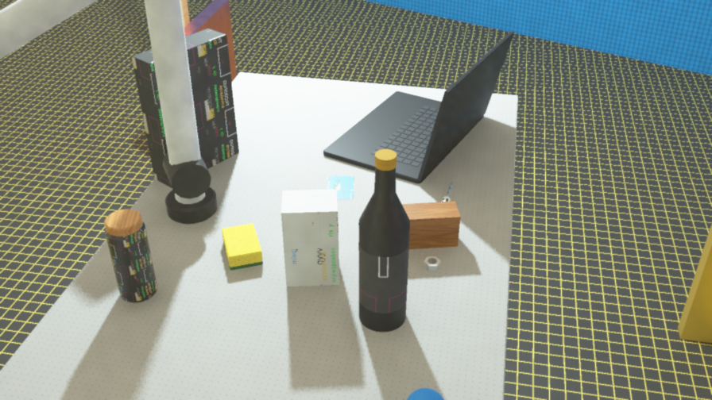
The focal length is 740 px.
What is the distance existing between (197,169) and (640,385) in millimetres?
1539

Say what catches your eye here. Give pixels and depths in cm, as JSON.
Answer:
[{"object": "card", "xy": [342, 186], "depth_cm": 150.6}, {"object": "jar", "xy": [130, 255], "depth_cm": 115.6}, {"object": "block", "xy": [433, 225], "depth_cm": 130.6}, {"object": "box", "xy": [311, 237], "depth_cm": 119.1}]

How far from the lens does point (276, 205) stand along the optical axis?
57.04 inches

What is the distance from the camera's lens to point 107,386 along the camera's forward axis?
106.7 centimetres

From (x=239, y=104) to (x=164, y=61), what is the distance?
585mm

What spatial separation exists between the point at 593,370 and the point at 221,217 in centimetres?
136.7

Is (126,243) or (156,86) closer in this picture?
(126,243)

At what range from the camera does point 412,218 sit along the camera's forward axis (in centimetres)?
129.7

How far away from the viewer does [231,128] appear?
157.4cm

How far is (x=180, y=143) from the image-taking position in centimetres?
132.0

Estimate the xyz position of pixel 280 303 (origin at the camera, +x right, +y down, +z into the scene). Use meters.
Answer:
(-0.125, 0.171, 1.213)

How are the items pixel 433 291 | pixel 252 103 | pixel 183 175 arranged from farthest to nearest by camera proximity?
1. pixel 252 103
2. pixel 183 175
3. pixel 433 291

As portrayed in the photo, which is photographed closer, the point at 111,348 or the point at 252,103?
the point at 111,348

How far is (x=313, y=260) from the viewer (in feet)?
3.996

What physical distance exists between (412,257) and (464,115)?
0.405m

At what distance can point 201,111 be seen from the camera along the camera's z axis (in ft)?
4.889

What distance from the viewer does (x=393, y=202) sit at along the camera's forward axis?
3.435ft

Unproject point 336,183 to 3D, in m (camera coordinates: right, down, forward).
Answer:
(-0.040, -0.033, 1.513)
